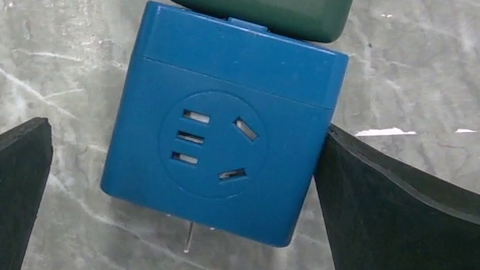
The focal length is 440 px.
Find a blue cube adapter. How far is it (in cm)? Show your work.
Pixel: (233, 87)
Edges: (191, 221), (250, 23)
Size in the image = √((250 − 191)² + (221 − 23)²) = 207 px
Actual size ≈ 6.0 cm
Depth = focal length × actual size ÷ size in the image = 440 × 6.0 ÷ 207 = 12.8 cm
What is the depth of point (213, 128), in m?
0.13
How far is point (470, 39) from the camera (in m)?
0.18
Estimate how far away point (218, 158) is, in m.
0.13
